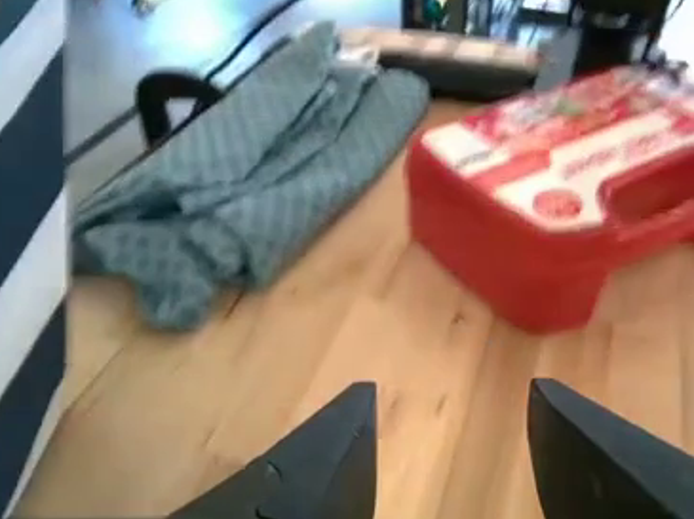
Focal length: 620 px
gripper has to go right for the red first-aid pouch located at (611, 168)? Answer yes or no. Yes
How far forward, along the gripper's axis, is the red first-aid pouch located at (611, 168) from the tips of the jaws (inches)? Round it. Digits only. 13
